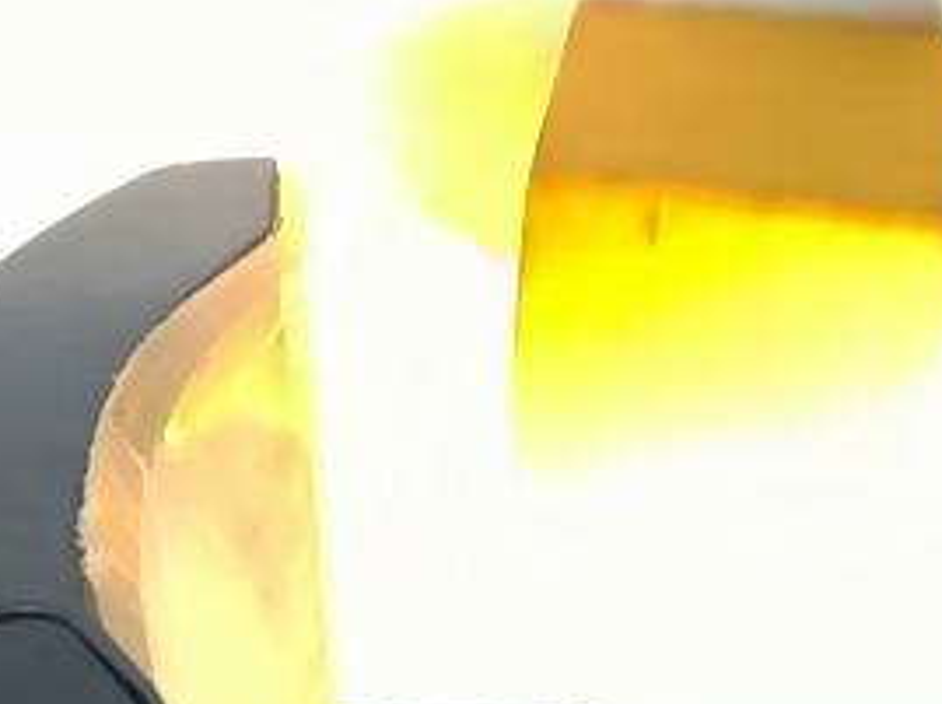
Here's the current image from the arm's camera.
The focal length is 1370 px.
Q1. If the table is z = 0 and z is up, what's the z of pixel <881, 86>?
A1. 1.5 cm

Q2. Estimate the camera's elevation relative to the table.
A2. 14.9 cm

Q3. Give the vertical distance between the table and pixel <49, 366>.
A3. 8.8 cm

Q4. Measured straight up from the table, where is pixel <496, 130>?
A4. 0.0 cm

